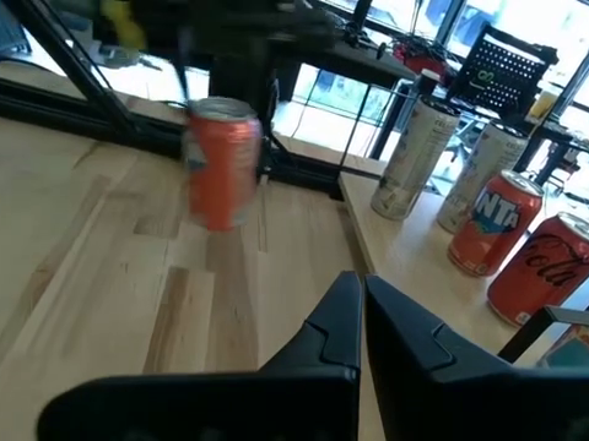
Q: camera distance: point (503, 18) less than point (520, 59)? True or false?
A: false
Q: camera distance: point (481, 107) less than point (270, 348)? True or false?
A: false
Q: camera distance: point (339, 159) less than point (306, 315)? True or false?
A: false
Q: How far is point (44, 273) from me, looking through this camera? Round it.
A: 14in
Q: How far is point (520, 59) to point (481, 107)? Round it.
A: 12in
